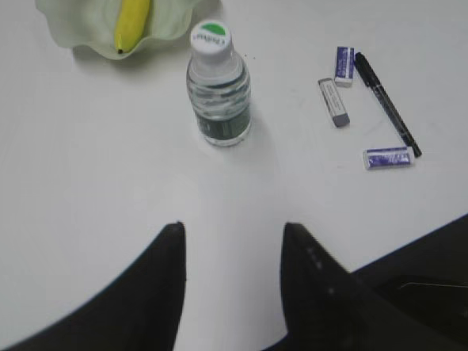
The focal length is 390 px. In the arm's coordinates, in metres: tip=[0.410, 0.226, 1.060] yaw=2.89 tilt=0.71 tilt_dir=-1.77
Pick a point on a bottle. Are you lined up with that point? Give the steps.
Bottle: at (217, 74)
Going straight down, the gripper lands at: (241, 274)
Gap right in the image ≈ -0.016 m
Gap up in the image ≈ 0.150 m
Image right, in the arm's axes = (cos(yaw), sin(yaw)) = (cos(2.89), sin(2.89)) = (-0.969, 0.249)
Image up, in the arm's axes = (-sin(yaw), cos(yaw)) = (-0.249, -0.969)
Move = gap right · image right + gap up · image up = -0.016 · (-0.969, 0.249) + 0.150 · (-0.249, -0.969) = (-0.022, -0.149) m
New position = tip + move = (0.410, 0.226) + (-0.022, -0.149) = (0.388, 0.077) m
Length of the move = √((-0.022)² + (-0.149)²) = 0.151 m
Lined up (within 0.02 m)? 0.151 ≥ 0.02, so no
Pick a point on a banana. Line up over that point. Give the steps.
Banana: at (134, 10)
Going straight down, the gripper lands at: (241, 274)
Gap right in the image ≈ -0.127 m
Gap up in the image ≈ 0.305 m
Image right, in the arm's axes = (cos(yaw), sin(yaw)) = (cos(2.89), sin(2.89)) = (-0.969, 0.249)
Image up, in the arm's axes = (-sin(yaw), cos(yaw)) = (-0.249, -0.969)
Move = gap right · image right + gap up · image up = -0.127 · (-0.969, 0.249) + 0.305 · (-0.249, -0.969) = (0.047, -0.327) m
New position = tip + move = (0.410, 0.226) + (0.047, -0.327) = (0.457, -0.101) m
Length of the move = √(0.047² + (-0.327)²) = 0.330 m
Already lined up (within 0.02 m)? 0.330 ≥ 0.02, so no
